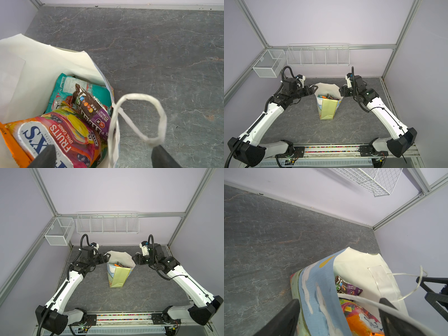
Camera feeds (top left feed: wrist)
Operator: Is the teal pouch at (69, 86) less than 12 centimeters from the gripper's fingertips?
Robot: No.
